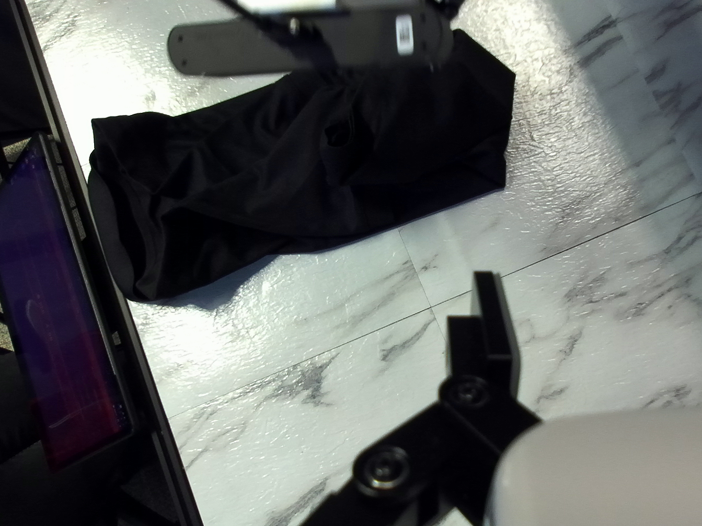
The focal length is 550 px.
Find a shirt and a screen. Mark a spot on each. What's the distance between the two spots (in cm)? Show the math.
Shirt: pixel (290, 168), depth ≈ 57.7 cm
Screen: pixel (49, 304), depth ≈ 61.7 cm
Gap across the image ≈ 31.4 cm
Depth gap = 61.7 − 57.7 = 4.0 cm
Straight-line distance = √(gap across the image² + depth gap²) = √(31.4² + 4.0²) = 31.7 cm
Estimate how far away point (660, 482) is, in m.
0.069
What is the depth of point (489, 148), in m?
0.571
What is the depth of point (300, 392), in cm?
58.0
